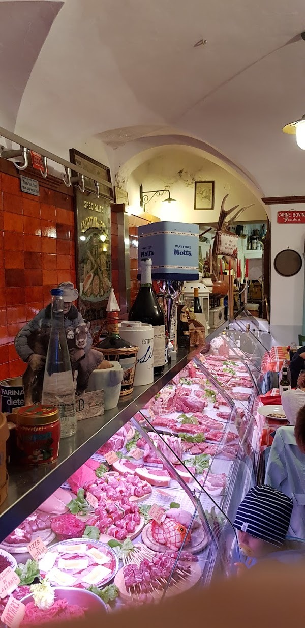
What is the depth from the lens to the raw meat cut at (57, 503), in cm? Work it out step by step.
Opposite edges: (44, 512), (68, 491)
Physical size across the line of sight ≈ 13.8 cm
Size in pixels = √((68 - 44)² + (512 - 491)²) = 32 px
Focal length ≈ 410 px
Distance from the camera = focal length × physical size / size in pixels = 410 × 13.8 / 32 = 176.8 cm
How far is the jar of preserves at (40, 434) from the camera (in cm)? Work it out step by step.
Opposite edges: (37, 404), (37, 465)
Physical size across the line of sight ≈ 15.3 cm
Size in pixels = 465 - 404 = 61 px
Distance from the camera = focal length × physical size / size in pixels = 410 × 15.3 / 61 = 102.8 cm
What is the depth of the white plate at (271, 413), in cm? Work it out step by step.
Opposite edges: (257, 412), (284, 412)
Physical size across the line of sight ≈ 23.0 cm
Size in pixels = 284 - 257 = 27 px
Distance from the camera = focal length × physical size / size in pixels = 410 × 23.0 / 27 = 349.3 cm
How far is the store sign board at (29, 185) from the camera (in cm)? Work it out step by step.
Opposite edges: (20, 174), (38, 196)
Physical size across the line of sight ≈ 27.3 cm
Size in pixels = √((38 - 20)² + (196 - 174)²) = 28 px
Distance from the camera = focal length × physical size / size in pixels = 410 × 27.3 / 28 = 399.8 cm
